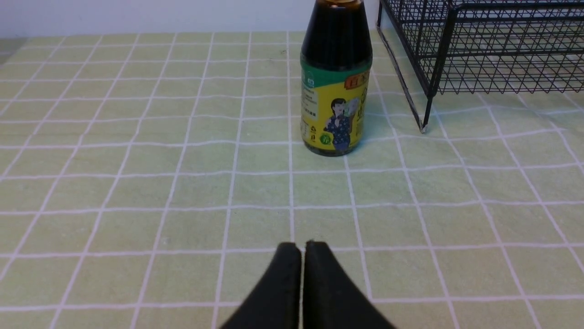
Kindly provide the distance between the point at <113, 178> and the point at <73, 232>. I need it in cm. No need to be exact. 6
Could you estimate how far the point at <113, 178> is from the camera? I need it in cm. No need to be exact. 34
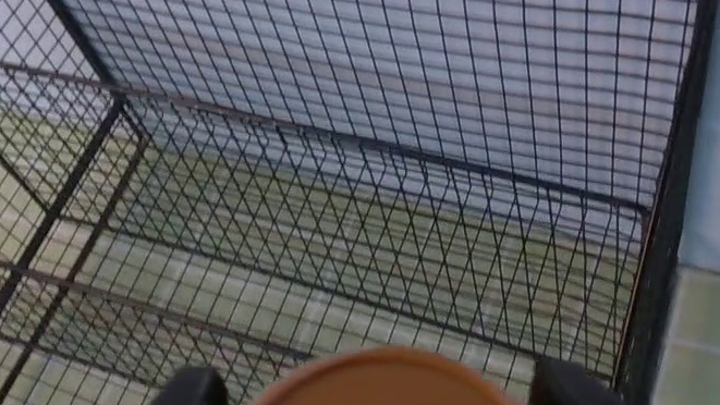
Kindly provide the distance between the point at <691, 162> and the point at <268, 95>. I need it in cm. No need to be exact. 25
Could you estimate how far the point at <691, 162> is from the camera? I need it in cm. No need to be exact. 46
